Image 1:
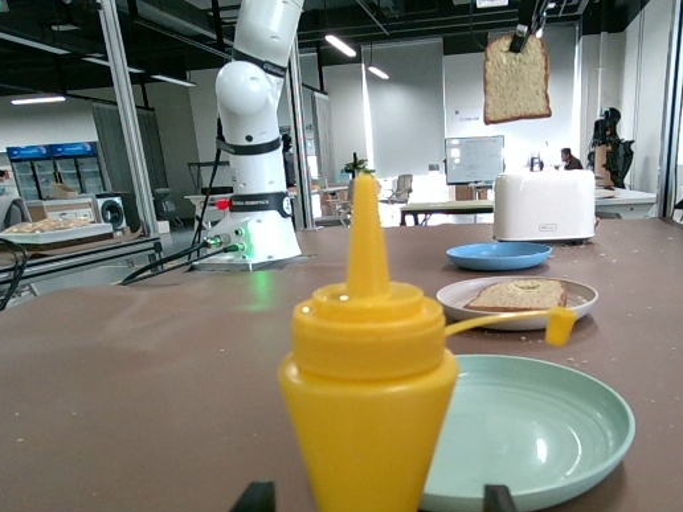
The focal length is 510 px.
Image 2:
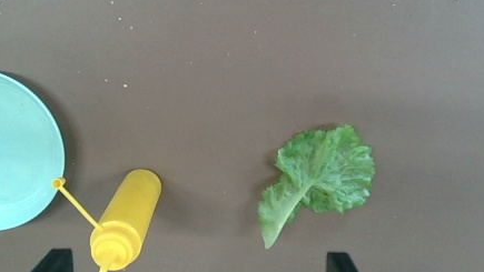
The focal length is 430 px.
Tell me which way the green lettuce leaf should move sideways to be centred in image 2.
left
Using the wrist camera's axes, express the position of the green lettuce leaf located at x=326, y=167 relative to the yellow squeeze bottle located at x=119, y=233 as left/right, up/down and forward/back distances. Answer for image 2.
right by 21.2 cm, up by 4.2 cm, forward by 12.7 cm
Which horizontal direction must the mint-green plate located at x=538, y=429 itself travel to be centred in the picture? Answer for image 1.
left
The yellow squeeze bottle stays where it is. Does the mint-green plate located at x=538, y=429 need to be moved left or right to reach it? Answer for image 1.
left
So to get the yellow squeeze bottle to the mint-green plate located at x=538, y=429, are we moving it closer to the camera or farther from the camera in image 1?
farther
